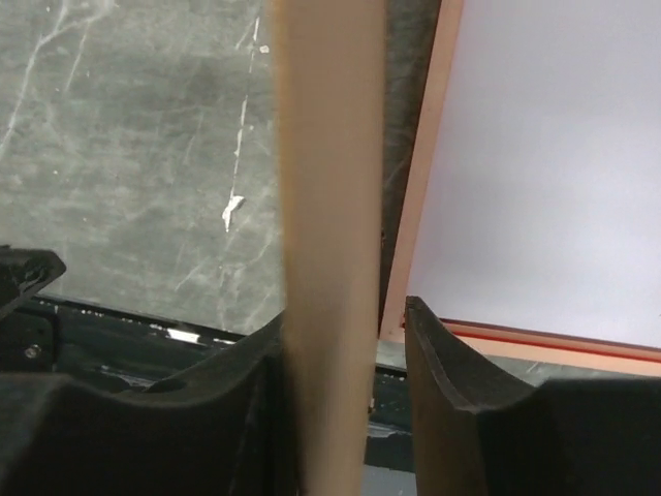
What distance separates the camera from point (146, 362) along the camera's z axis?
1.514 feet

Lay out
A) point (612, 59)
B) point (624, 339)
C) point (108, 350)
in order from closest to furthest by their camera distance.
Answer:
point (612, 59)
point (624, 339)
point (108, 350)

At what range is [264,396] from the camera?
83 millimetres

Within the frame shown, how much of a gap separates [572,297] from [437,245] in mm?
139

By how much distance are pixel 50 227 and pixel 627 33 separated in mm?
510

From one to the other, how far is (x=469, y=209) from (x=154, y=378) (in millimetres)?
349

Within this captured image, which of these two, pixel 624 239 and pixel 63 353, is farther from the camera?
pixel 63 353

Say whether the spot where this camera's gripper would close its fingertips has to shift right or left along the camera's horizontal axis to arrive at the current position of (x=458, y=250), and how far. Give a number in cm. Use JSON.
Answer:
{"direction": "right", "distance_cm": 10.5}

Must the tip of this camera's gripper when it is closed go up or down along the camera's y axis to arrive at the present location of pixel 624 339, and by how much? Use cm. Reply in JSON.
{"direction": "down", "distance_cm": 7.0}

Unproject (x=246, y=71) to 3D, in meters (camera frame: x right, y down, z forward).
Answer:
(-0.065, -0.139, 0.360)

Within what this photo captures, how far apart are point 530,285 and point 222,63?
325 mm

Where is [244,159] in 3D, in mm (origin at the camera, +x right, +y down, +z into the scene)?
(-71, -74, 385)

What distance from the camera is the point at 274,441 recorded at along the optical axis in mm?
89

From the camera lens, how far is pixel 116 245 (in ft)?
1.388

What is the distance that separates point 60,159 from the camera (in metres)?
0.400

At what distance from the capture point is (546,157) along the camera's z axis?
14.13 inches

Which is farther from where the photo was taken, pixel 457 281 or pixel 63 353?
pixel 63 353

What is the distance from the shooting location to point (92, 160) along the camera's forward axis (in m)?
0.398

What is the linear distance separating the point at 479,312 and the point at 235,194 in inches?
9.67

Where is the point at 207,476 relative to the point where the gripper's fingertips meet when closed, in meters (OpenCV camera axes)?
(-0.026, 0.012, -0.089)

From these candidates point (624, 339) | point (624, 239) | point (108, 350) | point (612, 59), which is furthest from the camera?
point (108, 350)

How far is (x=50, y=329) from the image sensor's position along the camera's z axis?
1.469 ft

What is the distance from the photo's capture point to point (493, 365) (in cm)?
8.3

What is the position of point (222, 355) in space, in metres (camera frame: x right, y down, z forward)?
(-0.022, 0.022, 0.095)

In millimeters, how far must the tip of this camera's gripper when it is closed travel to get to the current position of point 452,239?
263

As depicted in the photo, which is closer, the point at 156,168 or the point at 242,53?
the point at 242,53

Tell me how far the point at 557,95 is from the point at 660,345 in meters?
0.265
